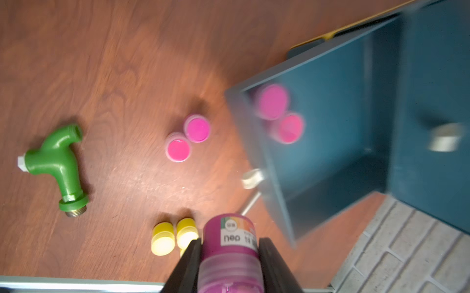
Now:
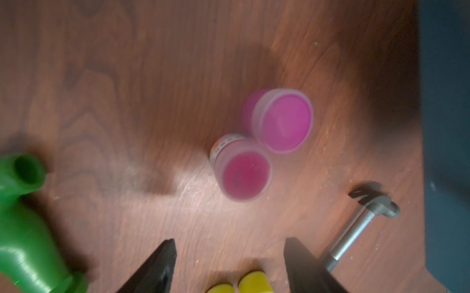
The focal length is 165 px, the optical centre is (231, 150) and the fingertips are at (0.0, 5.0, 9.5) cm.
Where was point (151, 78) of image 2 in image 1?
[141, 101]
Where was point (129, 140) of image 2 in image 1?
[125, 126]
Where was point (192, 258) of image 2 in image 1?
[149, 199]
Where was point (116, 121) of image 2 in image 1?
[121, 117]
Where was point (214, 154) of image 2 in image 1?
[166, 139]
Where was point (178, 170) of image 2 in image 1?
[148, 145]
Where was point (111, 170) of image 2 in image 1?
[113, 139]
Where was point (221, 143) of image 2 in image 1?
[170, 134]
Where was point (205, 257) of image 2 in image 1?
[157, 201]
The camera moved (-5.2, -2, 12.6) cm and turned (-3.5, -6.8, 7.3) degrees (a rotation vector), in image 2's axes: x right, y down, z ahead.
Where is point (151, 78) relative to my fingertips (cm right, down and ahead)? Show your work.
Match in image 1: (141, 101)
Lens distortion: small, but non-square pixels can throw off triangulation
Estimated depth ≈ 9.3 cm
Right of the camera ≈ -4.5 cm
Down from the camera ≈ -3.8 cm
Offset = (right, down, depth) − fingertips = (-4.5, -3.8, 9.3) − (0.0, 5.0, 9.5) = (-4.5, -8.8, -0.2) cm
If I closed now, would that point be between the fingertips? no
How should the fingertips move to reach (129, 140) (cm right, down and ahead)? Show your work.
Match in image 1: (125, 126)
Lens distortion: small, but non-square pixels can throw off triangulation
Estimated depth ≈ 10.1 cm
Right of the camera = (x − centre x) × depth ÷ focal length = (129 − 231) × 10.1 ÷ 165 = -6.2 cm
Down from the camera = (y − centre y) × depth ÷ focal length = (140 − 150) × 10.1 ÷ 165 = -0.6 cm
Offset = (right, down, depth) − fingertips = (-6.2, -0.6, 10.1) − (0.0, 5.0, 9.5) = (-6.2, -5.6, 0.6) cm
If I closed now, would that point be between the fingertips? no
